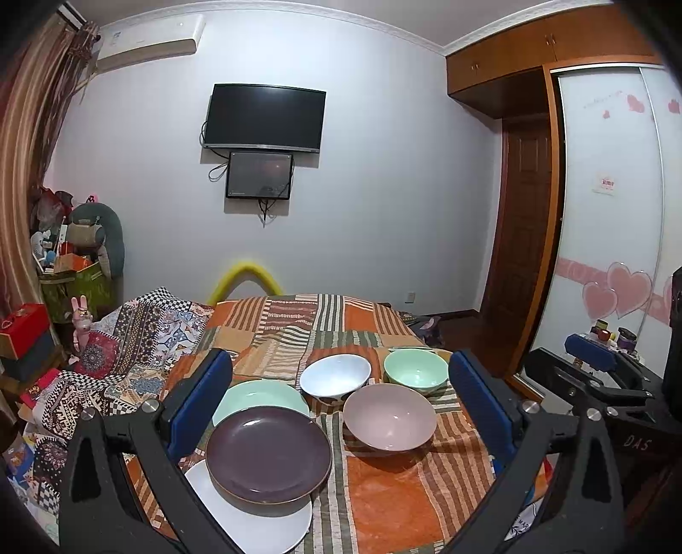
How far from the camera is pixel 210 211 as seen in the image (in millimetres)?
1446

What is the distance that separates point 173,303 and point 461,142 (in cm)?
233.0

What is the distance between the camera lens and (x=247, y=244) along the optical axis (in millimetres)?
1580

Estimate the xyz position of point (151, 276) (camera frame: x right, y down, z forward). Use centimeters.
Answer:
(-126.7, 0.8, 140.1)

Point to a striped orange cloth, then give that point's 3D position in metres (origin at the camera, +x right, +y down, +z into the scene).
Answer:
(383, 489), at (0.061, 0.315, 0.286)

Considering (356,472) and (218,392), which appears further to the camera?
(356,472)

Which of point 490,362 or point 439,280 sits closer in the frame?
point 490,362

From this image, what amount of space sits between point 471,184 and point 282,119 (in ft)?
5.390

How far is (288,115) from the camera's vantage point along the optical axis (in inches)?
53.89

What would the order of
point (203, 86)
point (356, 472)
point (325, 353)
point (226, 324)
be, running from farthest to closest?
point (203, 86), point (226, 324), point (325, 353), point (356, 472)

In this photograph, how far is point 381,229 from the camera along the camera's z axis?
185.4cm

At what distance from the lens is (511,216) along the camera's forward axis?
1.944m

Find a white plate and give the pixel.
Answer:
(255, 517)

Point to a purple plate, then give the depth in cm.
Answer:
[268, 454], 32.0 cm

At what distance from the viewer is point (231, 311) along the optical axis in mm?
901

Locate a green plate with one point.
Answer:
(260,398)

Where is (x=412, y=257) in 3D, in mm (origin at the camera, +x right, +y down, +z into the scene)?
(554, -142, 2010)

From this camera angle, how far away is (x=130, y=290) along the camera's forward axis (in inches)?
53.55

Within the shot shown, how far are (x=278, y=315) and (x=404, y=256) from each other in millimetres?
1319

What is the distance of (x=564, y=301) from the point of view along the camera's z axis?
40.18 inches

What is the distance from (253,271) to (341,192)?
77.0 cm
